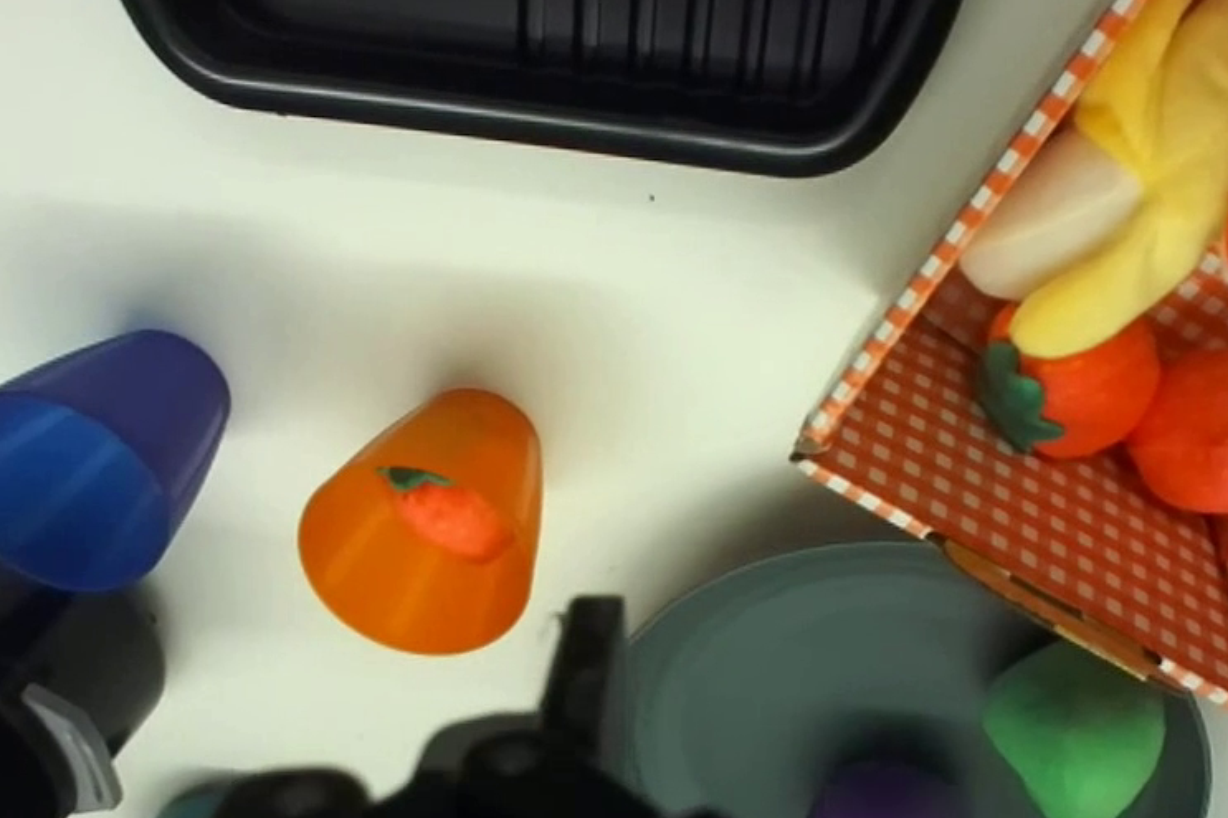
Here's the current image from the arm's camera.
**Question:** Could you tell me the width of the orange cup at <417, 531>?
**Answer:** Approx. 90 millimetres

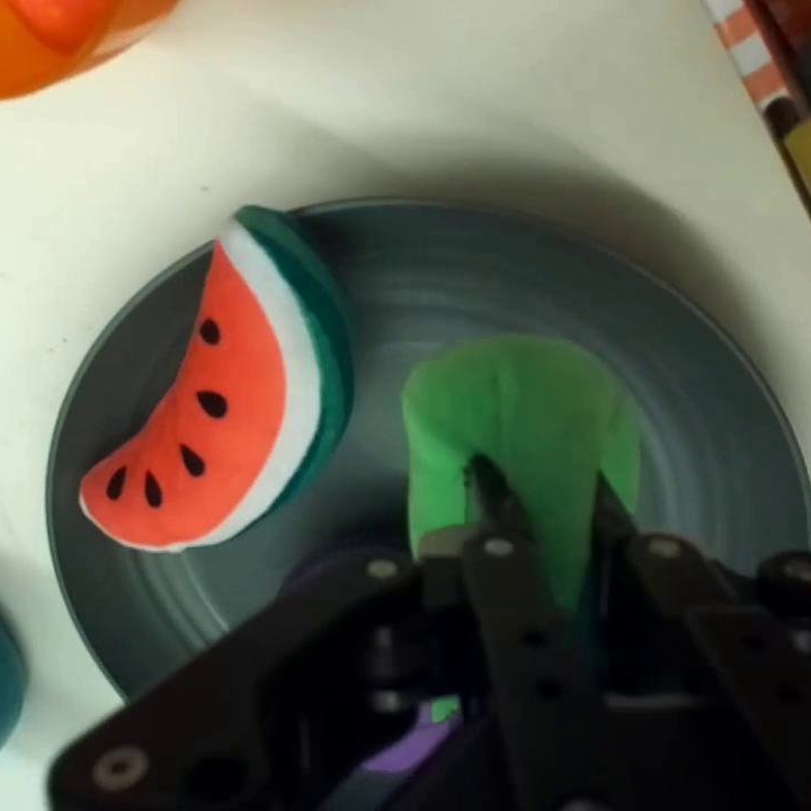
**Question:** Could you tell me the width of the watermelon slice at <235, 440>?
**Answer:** Approx. 49 millimetres

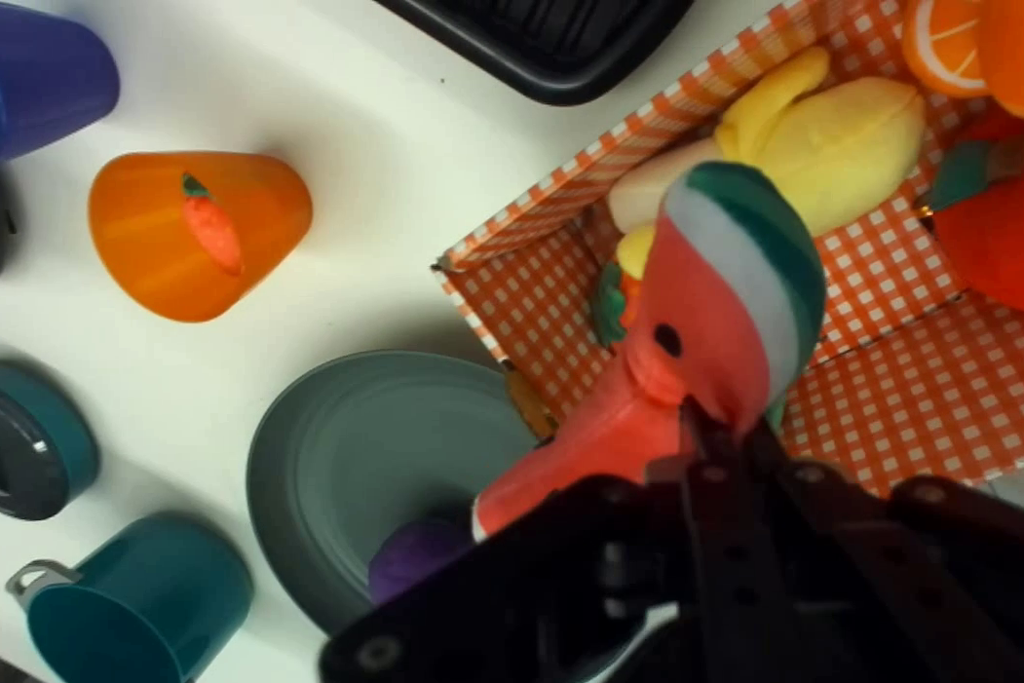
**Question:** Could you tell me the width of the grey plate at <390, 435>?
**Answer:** Approx. 115 millimetres

